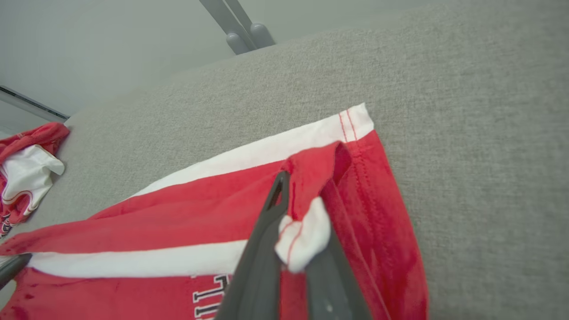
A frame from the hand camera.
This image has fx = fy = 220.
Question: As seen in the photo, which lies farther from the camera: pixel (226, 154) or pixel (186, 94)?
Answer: pixel (186, 94)

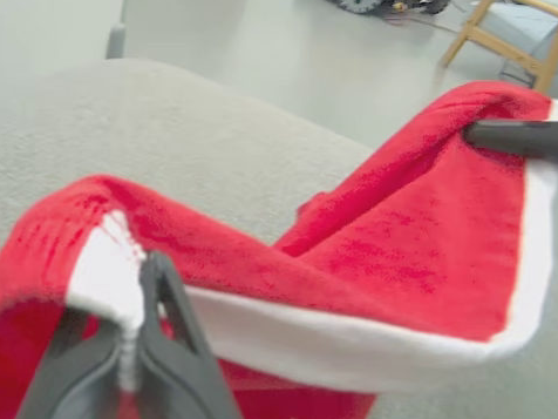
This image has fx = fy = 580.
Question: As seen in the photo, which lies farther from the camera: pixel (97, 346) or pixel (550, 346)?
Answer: pixel (550, 346)

